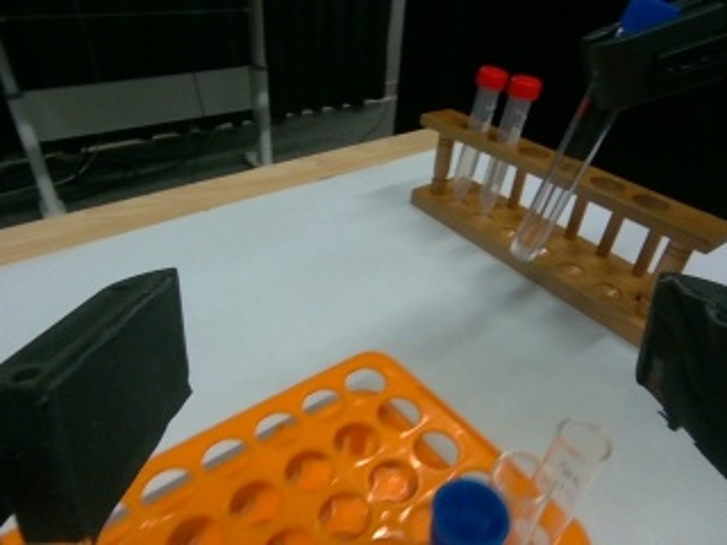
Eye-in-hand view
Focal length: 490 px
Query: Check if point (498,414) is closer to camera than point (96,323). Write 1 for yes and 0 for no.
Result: 0
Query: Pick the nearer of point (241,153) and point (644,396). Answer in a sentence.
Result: Of point (241,153) and point (644,396), the one in front from the camera's view is point (644,396).
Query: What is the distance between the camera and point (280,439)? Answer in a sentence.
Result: Point (280,439) sits 20.2 cm from the camera.
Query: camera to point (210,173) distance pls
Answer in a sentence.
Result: Along the camera's viewing axis, point (210,173) is 193.0 cm out.
